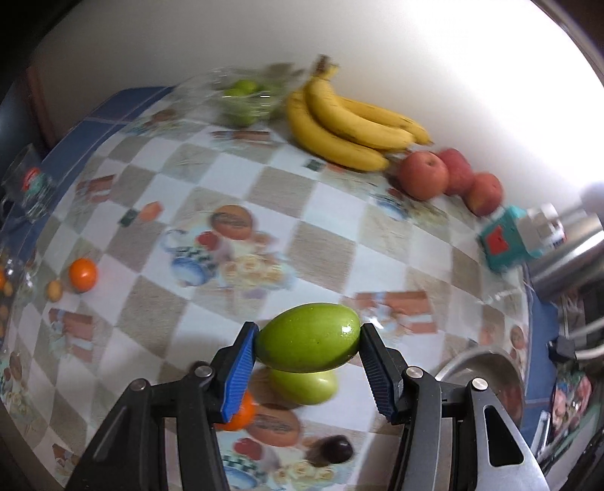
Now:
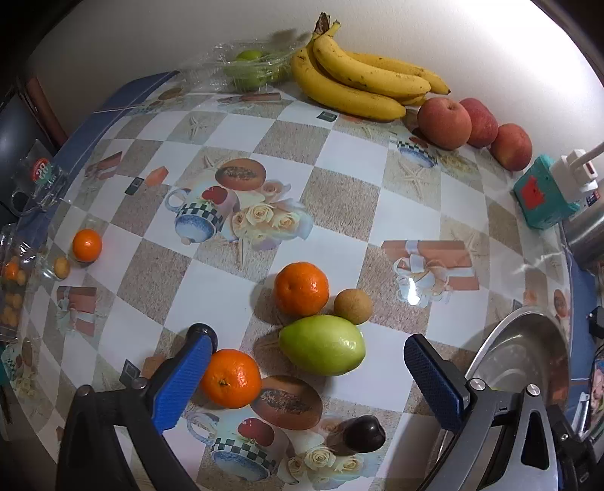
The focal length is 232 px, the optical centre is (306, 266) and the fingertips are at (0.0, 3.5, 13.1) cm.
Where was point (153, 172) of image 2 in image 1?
[147, 206]
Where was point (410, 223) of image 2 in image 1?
[380, 276]
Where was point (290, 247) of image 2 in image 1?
[276, 297]
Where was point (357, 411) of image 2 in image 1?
[330, 431]
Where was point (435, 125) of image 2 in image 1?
[413, 179]
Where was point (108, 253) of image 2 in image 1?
[104, 285]
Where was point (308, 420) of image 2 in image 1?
[291, 438]
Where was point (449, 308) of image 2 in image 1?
[407, 348]
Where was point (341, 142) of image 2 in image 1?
[325, 195]
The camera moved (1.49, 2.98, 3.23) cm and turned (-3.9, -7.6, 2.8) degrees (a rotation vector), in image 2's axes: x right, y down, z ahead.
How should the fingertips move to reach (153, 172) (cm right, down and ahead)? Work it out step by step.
In image 1: (147, 206)
Lens distortion: too large to triangulate
Depth by eye: about 21.0 cm
Right of the camera: about -17.7 cm
Down from the camera: about -10.8 cm
Offset = (right, down, depth) - fingertips = (-17.7, -10.8, 21.0) - (0.0, 3.5, 13.1) = (-17.7, -14.3, 7.9) cm
If I closed now, would that point be between the fingertips? no
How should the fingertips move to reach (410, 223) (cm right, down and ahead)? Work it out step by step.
In image 1: (380, 276)
Lens distortion: too large to triangulate
Depth by eye: about 19.5 cm
Right of the camera: about 9.6 cm
Down from the camera: about -3.9 cm
Offset = (right, down, depth) - fingertips = (9.6, -3.9, 19.5) - (0.0, 3.5, 13.1) = (9.6, -7.4, 6.4) cm
If I closed now, would that point be between the fingertips? no
